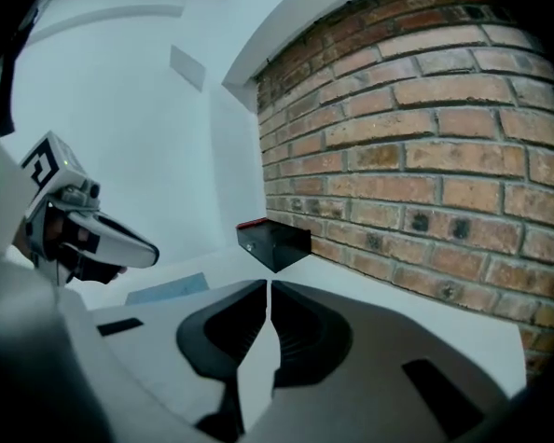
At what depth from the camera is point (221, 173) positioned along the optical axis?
47.7cm

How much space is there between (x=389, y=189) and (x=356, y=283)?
21.3 centimetres

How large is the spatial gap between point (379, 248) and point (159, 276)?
586 mm

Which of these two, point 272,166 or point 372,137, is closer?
point 372,137

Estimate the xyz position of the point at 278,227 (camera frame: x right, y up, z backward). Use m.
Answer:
(0.005, -0.020, -0.488)

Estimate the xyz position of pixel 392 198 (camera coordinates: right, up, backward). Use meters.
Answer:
(0.225, 0.042, -0.228)

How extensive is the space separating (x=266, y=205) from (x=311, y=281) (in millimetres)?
366

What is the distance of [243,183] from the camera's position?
1.739 ft

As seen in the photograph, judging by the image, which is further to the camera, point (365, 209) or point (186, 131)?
point (186, 131)

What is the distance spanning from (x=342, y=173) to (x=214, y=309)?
1.118ft

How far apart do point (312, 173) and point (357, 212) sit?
0.516 feet

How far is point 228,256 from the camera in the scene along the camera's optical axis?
456mm

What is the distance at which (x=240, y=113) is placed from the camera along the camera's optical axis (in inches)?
18.35

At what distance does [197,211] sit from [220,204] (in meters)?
0.088

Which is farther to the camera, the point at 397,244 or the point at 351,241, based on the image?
the point at 351,241

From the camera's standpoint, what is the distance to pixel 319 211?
14.95 inches

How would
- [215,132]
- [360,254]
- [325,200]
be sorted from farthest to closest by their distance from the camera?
1. [215,132]
2. [325,200]
3. [360,254]

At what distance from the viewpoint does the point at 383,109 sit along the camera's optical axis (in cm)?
18.8

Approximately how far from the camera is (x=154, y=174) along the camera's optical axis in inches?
13.67

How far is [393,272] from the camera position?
24.7 cm

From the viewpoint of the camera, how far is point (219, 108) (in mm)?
421

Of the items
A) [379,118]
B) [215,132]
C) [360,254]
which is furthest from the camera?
[215,132]

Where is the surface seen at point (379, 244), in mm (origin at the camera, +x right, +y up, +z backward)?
(220, -53, -266)
